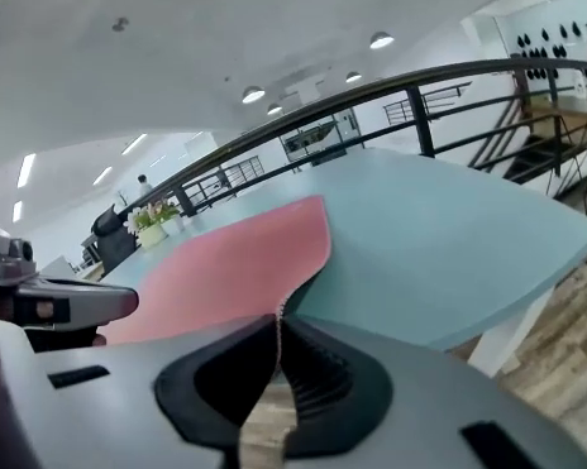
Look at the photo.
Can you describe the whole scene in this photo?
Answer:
A gripper is holding the edge of a thin pink sheet that lies on a pale blue-green tabletop. Behind the table there is a dark metal railing, with flowers in a light pot near it. The room has white walls and a pale ceiling with several lights.
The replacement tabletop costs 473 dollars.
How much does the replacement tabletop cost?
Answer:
473 dollars
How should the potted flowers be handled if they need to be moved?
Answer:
Hold the pot from its sides and keep it upright so the flowers aren't crushed.
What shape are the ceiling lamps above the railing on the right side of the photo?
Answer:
Round
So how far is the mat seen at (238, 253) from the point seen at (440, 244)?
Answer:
~28.0 centimeters
